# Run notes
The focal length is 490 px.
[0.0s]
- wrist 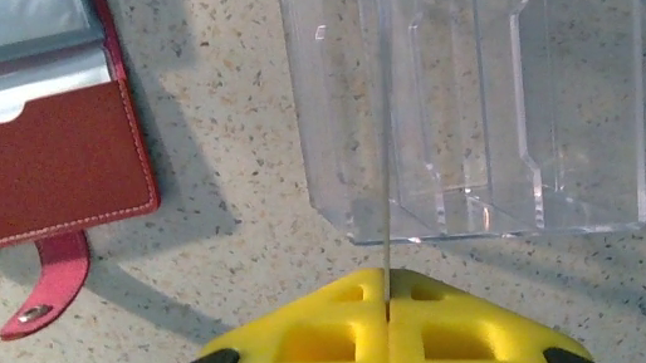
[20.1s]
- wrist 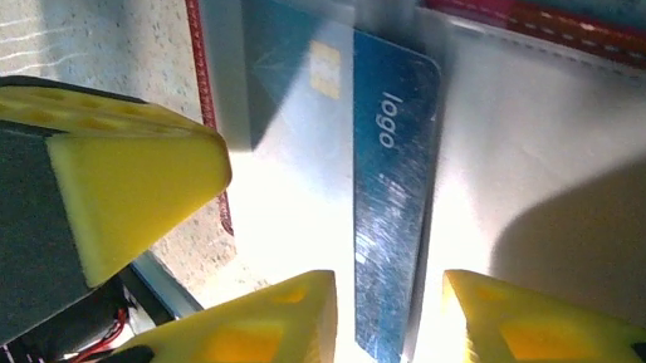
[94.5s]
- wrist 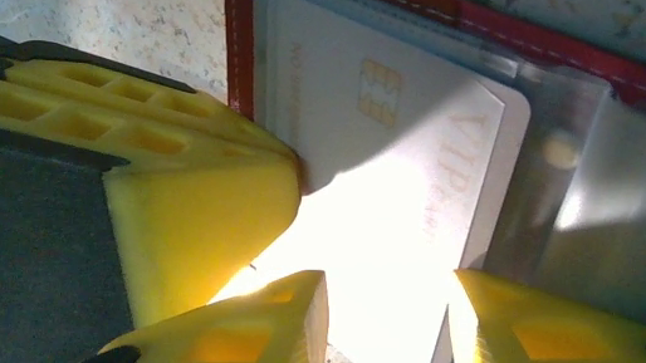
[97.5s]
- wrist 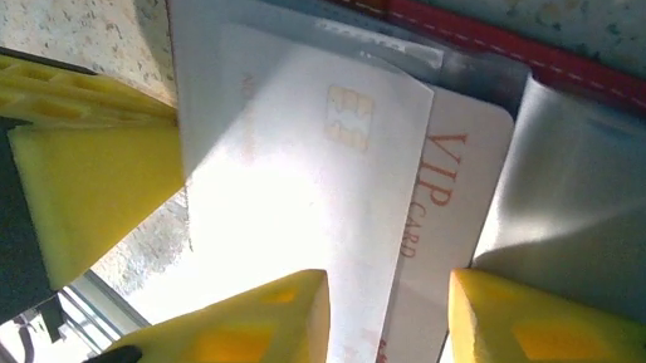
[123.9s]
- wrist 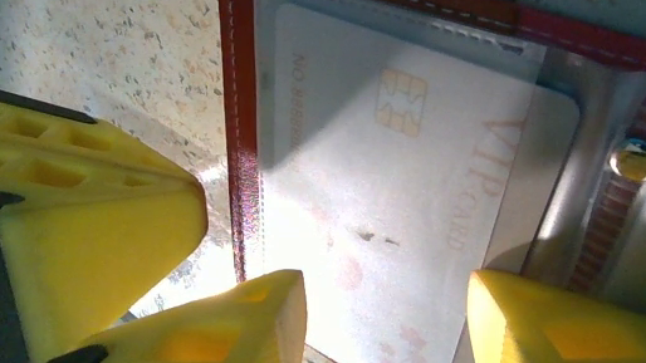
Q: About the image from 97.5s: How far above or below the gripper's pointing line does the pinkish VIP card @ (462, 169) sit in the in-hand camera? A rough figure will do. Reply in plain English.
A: In the tool frame, the up-or-down offset from the tool line to the pinkish VIP card @ (462, 169) is 1 inch up.
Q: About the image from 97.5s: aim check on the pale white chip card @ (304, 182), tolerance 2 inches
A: Yes
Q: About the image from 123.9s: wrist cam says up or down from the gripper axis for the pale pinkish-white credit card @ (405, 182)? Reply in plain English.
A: To aim directly at the pale pinkish-white credit card @ (405, 182), the end effector must shift, in its own camera frame, up.
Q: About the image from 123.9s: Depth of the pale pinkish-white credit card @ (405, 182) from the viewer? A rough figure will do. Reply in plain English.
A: The distance from the camera to the pale pinkish-white credit card @ (405, 182) is 4 inches.
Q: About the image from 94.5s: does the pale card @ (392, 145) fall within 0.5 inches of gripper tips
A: No
